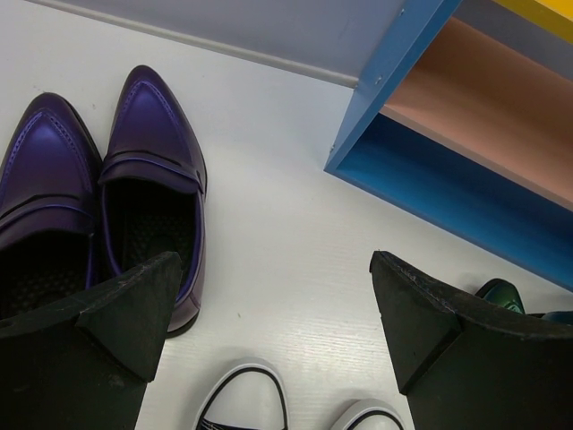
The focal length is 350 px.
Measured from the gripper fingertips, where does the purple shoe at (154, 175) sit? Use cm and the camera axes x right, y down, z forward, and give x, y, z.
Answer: (-11.2, -5.5, 15.7)
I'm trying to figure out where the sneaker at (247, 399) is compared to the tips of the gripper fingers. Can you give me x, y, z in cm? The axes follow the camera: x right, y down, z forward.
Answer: (-3.0, 14.0, 15.3)
